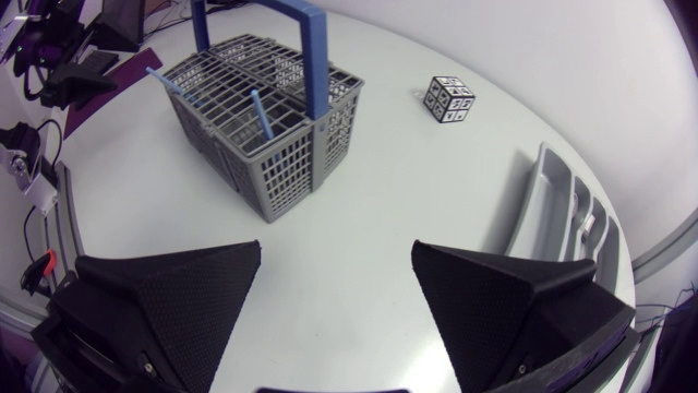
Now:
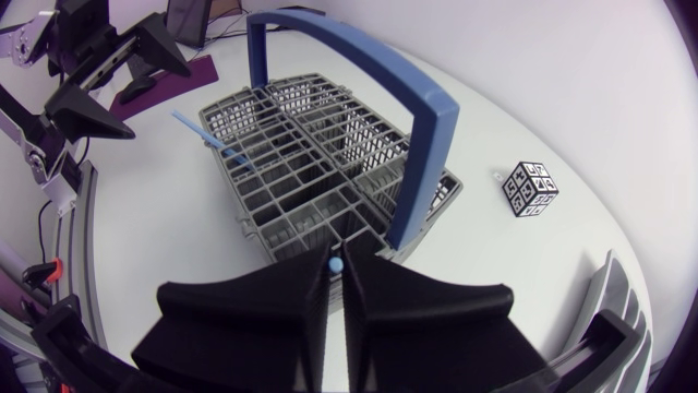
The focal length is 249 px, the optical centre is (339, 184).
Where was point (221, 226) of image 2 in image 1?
[187, 170]
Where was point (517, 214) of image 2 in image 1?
[440, 120]
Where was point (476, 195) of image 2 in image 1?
[398, 111]
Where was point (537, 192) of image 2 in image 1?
[452, 97]
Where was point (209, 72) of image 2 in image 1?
[152, 62]
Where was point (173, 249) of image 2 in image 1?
[150, 201]
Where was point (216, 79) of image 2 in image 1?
[160, 65]
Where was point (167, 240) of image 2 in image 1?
[143, 196]
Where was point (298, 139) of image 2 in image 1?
[238, 74]
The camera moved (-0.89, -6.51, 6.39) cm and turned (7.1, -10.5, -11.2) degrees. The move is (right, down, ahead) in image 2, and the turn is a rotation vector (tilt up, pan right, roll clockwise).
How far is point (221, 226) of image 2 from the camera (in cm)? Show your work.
Same point in image 1: (187, 170)
Lens distortion: too large to triangulate
Estimated depth ≈ 27.2 cm
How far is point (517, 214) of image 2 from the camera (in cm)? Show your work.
Same point in image 1: (440, 120)
Lens distortion: too large to triangulate
Estimated depth ≈ 30.0 cm
